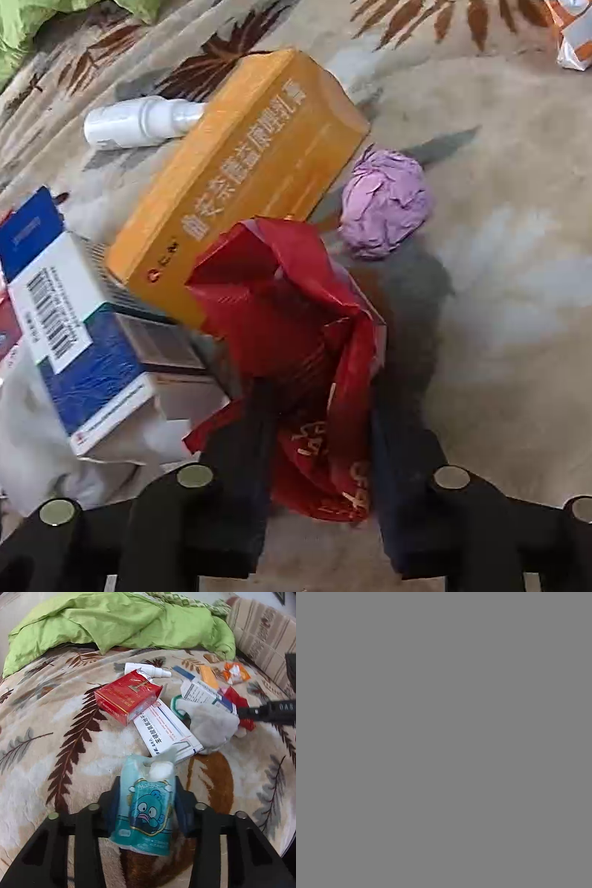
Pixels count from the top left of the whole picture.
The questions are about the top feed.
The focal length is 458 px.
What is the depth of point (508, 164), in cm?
14.3
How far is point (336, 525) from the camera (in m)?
0.111
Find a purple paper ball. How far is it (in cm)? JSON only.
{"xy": [384, 202], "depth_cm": 13.8}
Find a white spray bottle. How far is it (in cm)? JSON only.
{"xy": [139, 122], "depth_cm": 23.5}
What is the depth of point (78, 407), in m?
0.119
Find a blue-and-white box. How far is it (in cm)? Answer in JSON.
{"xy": [65, 321], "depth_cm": 13.2}
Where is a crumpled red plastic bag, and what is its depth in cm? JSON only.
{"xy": [296, 328], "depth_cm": 11.3}
